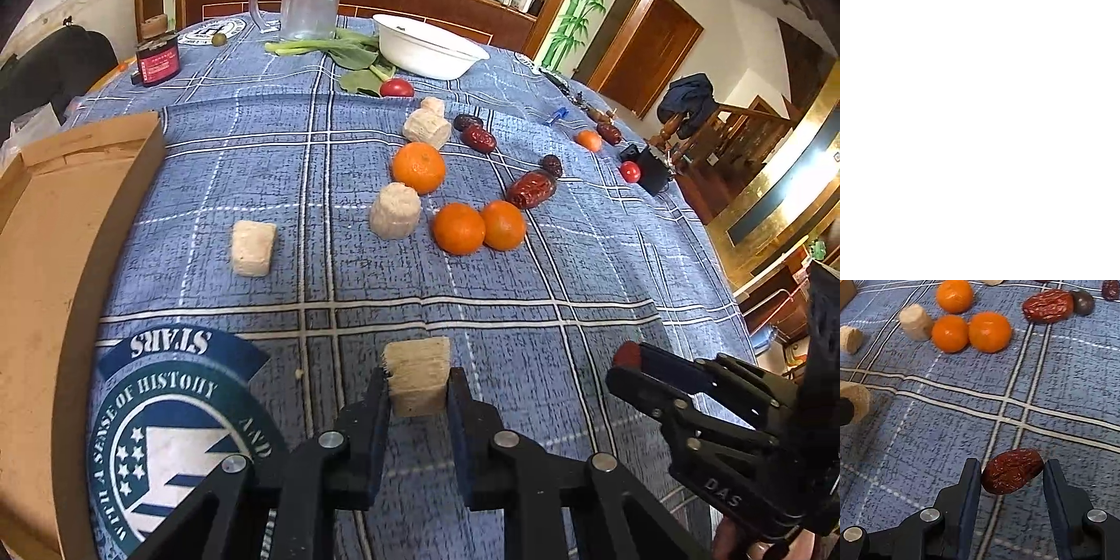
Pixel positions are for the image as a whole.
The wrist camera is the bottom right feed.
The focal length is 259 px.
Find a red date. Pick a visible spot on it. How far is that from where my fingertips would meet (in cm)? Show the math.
Where the fingertips would meet: at (1011, 469), depth ≈ 12.9 cm
Red date: at (1012, 471), depth ≈ 11.2 cm
Ahead = object depth - fingertip depth = 11.2 - 12.9 = -1.7 cm
Right of the fingertips ≈ 0.0 cm
Down from the fingertips ≈ -0.4 cm
Straight-line distance = √(ahead² + right² + down²) = √((-1.7)² + 0.0² + (-0.4)²) = 1.7 cm
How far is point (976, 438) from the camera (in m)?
0.16
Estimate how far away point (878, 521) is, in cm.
13.6
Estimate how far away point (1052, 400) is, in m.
0.17
